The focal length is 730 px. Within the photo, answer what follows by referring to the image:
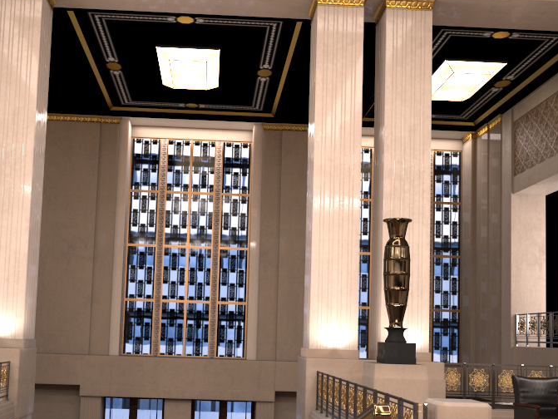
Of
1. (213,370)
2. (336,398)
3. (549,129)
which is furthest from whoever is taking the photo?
(213,370)

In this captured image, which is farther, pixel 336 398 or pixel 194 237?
pixel 194 237

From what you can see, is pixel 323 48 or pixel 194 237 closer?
pixel 323 48

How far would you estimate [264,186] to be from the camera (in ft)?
57.8

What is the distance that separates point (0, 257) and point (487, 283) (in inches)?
437

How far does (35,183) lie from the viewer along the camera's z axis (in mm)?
10628

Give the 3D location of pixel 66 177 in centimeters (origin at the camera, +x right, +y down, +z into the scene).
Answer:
(-501, -76, 1717)

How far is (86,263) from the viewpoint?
1688 cm

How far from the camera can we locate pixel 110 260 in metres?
17.0

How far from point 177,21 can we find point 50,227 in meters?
6.67

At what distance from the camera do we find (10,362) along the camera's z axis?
9.66m

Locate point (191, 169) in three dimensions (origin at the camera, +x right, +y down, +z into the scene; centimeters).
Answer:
(-216, -99, 1816)

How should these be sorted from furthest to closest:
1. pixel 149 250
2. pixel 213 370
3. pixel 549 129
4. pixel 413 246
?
pixel 149 250
pixel 213 370
pixel 549 129
pixel 413 246

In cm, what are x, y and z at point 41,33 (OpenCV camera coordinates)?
(-350, -258, 1086)

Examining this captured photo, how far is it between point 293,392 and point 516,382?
828cm

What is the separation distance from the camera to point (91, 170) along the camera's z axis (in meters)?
17.3

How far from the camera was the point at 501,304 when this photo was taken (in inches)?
638

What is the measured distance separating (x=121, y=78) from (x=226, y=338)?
258 inches

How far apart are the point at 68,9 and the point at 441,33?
6256 millimetres

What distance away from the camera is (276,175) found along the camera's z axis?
1770 centimetres

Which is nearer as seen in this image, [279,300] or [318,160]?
[318,160]

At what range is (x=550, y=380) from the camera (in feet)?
31.7

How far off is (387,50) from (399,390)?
203 inches
